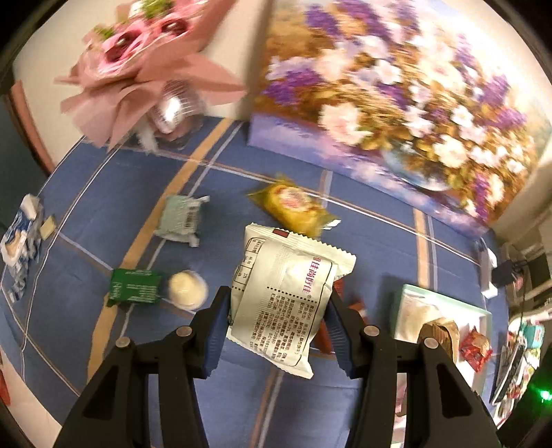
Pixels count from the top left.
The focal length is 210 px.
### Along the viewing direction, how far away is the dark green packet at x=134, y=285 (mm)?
207 mm

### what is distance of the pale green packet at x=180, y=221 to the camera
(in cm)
25.5 cm

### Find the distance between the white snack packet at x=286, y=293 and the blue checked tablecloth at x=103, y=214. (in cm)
34.2 cm

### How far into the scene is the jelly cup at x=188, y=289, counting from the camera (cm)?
21.1 cm

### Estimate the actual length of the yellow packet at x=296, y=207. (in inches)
3.8 in

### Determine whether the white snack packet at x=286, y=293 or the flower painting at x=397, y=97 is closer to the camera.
the white snack packet

